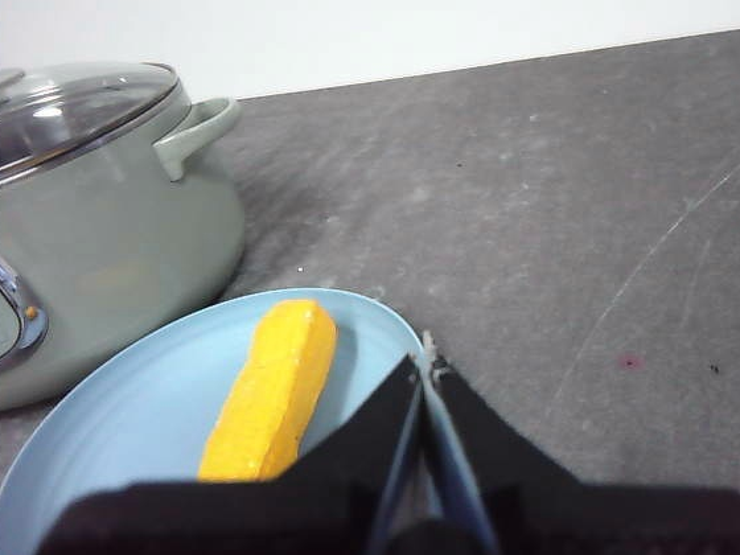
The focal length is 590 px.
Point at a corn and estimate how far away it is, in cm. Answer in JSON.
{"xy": [275, 393], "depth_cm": 26.6}
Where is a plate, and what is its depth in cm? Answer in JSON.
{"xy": [138, 427], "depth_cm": 31.2}
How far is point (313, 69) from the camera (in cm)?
80.8
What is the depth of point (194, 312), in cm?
37.8
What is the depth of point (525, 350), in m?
0.309
